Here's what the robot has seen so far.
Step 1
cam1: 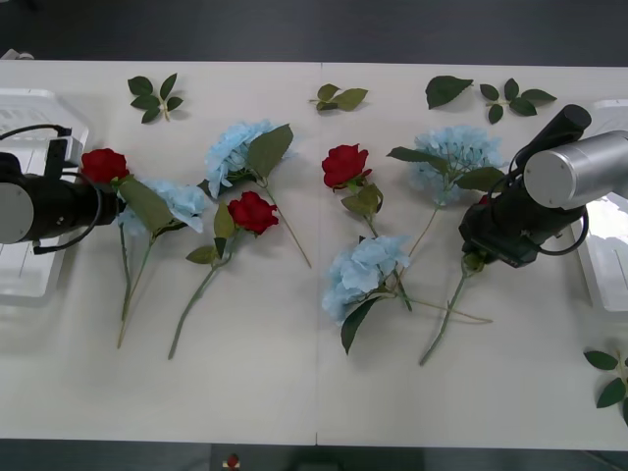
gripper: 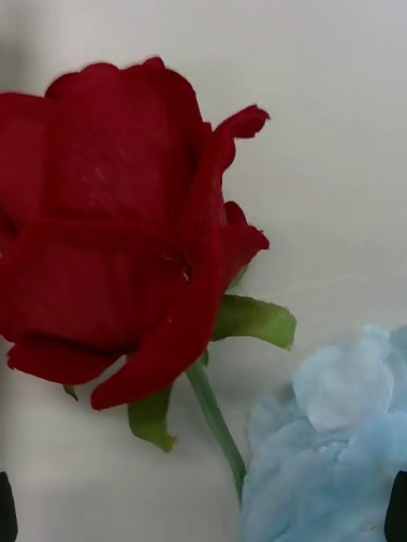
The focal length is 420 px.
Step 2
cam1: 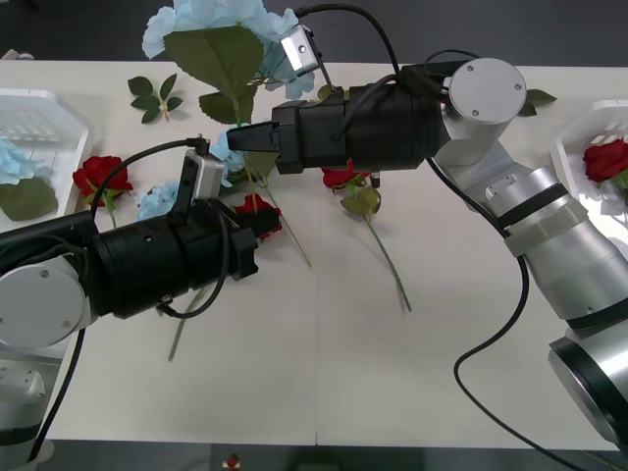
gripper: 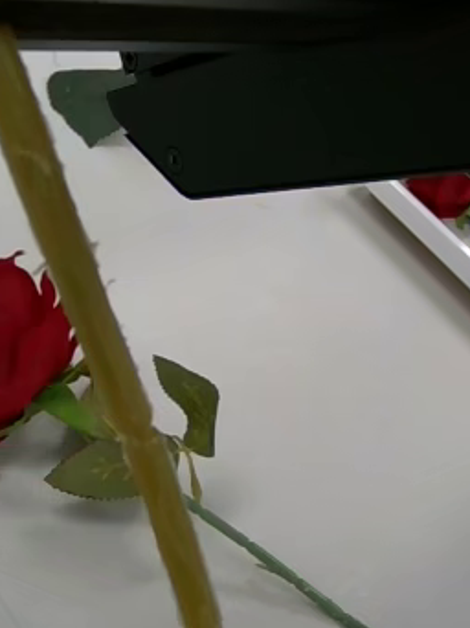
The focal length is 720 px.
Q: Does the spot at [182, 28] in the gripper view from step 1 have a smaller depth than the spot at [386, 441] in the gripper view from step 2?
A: Yes.
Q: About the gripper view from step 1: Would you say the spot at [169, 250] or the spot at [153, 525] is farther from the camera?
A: The spot at [153, 525].
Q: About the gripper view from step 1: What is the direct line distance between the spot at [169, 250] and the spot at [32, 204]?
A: 3 centimeters.
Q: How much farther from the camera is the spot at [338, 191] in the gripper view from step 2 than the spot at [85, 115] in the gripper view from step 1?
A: 56 centimeters.
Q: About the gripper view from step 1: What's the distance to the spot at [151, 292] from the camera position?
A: 9 centimeters.
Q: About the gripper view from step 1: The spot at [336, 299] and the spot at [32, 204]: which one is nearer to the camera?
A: The spot at [32, 204].
